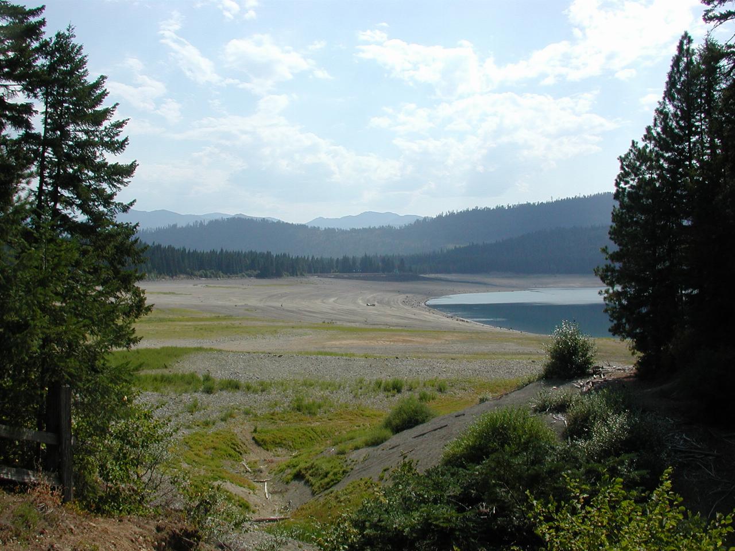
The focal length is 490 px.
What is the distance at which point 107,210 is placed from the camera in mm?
16000

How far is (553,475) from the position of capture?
7488 millimetres

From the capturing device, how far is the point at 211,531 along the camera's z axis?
8203 millimetres

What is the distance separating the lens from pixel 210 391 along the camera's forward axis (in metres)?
26.0

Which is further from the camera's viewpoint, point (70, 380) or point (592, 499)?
point (70, 380)

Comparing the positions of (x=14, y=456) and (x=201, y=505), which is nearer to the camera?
(x=14, y=456)

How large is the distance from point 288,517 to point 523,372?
24.8 metres

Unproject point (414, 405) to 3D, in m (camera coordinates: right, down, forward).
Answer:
(1.76, 4.83, 18.38)

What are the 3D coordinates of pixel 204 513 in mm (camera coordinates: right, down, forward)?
(-2757, 4040, 8375)

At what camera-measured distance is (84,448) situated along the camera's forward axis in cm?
723

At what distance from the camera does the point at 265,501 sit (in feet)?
45.7

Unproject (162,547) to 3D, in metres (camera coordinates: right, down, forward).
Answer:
(-2.86, 3.80, 6.89)

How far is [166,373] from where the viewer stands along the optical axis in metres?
28.8

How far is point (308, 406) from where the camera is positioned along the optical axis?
2455 cm

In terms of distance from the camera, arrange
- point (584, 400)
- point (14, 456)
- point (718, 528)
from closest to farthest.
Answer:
point (718, 528)
point (14, 456)
point (584, 400)

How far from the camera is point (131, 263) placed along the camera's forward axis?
17484 millimetres

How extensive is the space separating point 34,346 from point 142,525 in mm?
3092

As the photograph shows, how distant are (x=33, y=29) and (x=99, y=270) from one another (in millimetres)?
8230

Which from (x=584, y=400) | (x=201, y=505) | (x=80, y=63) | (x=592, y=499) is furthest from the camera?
(x=80, y=63)

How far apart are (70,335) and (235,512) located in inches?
193

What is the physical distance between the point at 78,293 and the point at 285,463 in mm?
11828

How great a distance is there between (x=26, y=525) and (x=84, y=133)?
12.8 meters

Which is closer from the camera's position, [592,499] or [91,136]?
[592,499]
